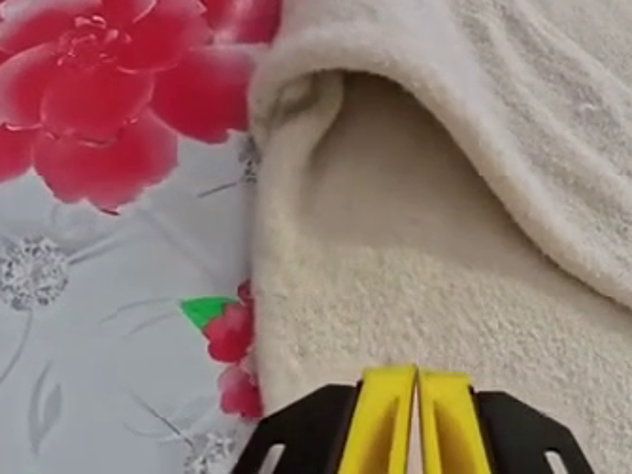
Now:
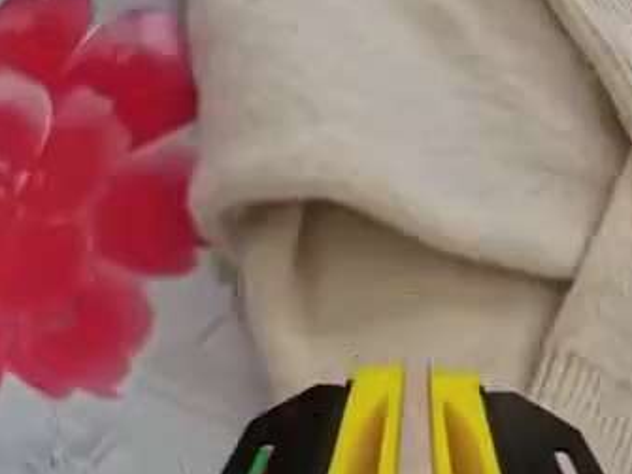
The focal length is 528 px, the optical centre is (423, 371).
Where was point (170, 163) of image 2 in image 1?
[236, 60]
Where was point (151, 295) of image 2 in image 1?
[180, 148]
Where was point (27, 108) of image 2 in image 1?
out of view
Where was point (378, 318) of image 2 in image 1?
[363, 222]
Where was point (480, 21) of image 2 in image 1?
[508, 45]
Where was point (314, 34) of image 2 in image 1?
out of view
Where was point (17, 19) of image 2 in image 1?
out of view
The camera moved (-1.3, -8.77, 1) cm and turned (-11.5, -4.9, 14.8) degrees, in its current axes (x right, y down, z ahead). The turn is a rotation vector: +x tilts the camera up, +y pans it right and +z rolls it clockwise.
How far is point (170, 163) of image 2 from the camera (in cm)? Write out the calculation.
Same point in image 1: (236, 60)
Lens distortion: too large to triangulate
Estimated depth ≈ 20.7 cm
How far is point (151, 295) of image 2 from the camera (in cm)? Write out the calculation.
Same point in image 1: (180, 148)
Lens distortion: too large to triangulate
Estimated depth ≈ 20.5 cm
